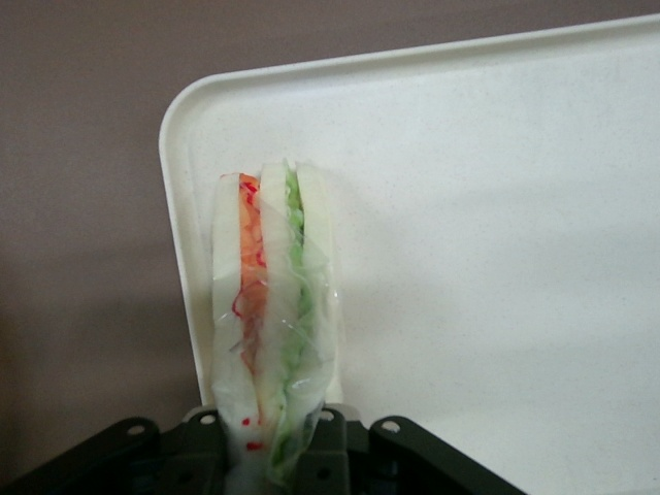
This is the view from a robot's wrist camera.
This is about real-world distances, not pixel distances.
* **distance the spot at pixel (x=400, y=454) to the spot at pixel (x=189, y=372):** 15.2 cm.
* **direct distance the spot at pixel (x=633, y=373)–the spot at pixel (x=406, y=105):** 18.9 cm.
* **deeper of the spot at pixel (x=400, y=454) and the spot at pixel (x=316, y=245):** The spot at pixel (x=316, y=245).
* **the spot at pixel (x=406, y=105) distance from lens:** 20.2 cm.
